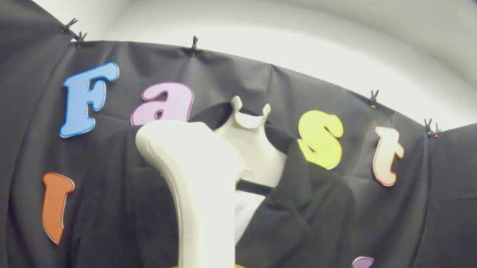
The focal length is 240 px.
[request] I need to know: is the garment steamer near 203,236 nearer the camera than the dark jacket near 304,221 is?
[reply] Yes.
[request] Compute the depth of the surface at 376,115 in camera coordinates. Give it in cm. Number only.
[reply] 92.8
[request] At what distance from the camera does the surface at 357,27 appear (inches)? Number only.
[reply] 53.9
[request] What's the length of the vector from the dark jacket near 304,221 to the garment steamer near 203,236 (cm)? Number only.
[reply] 20.5
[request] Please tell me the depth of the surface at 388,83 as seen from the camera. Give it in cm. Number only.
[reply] 107.0
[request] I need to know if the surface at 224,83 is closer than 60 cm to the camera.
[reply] No.
